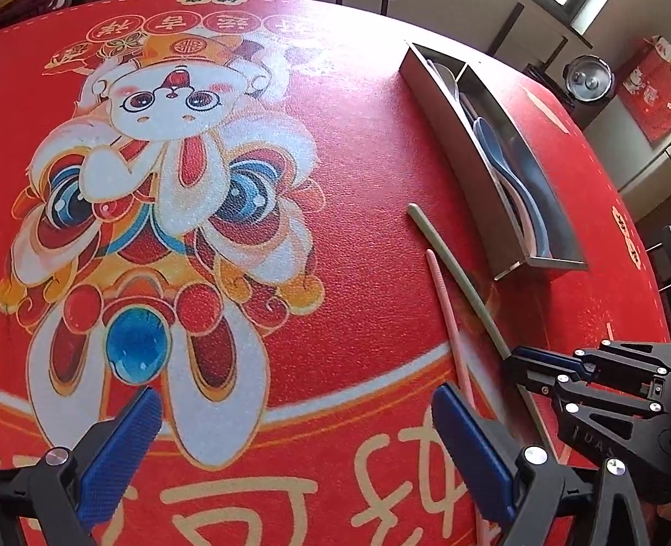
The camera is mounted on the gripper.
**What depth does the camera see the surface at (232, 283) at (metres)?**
0.170 metres

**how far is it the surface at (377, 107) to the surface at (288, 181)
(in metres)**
0.138 metres

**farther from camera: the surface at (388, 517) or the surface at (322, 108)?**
the surface at (322, 108)

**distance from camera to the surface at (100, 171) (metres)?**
0.173 metres

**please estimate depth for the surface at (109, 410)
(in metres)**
0.122 metres

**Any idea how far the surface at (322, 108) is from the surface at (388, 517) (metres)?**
0.291 metres

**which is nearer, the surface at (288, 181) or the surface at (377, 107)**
the surface at (288, 181)

